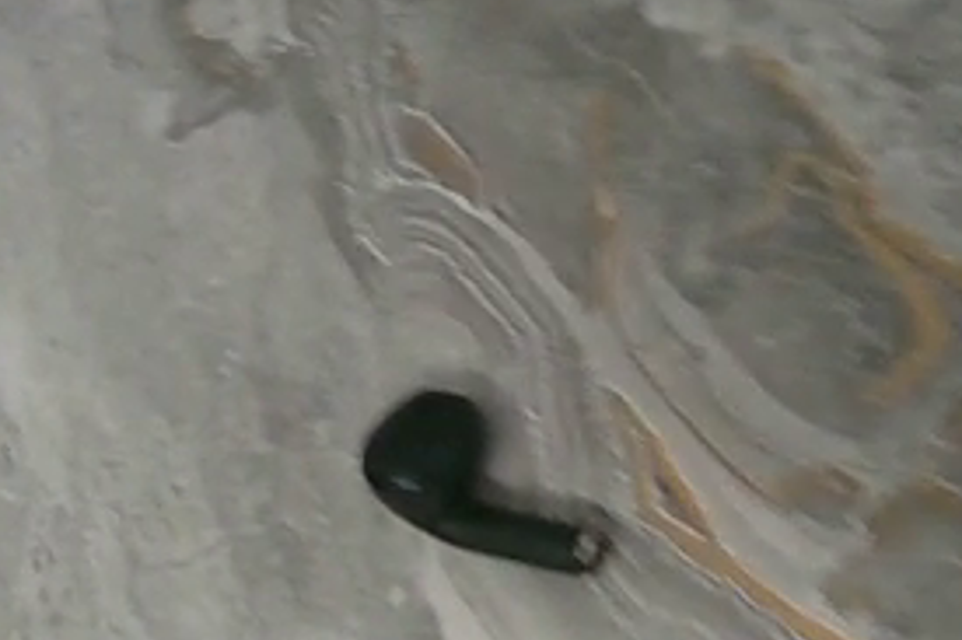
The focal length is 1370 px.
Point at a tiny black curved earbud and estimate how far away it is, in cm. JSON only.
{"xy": [428, 445], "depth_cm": 16.8}
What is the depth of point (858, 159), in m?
0.15
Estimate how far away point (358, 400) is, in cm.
18.1
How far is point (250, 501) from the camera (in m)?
0.19
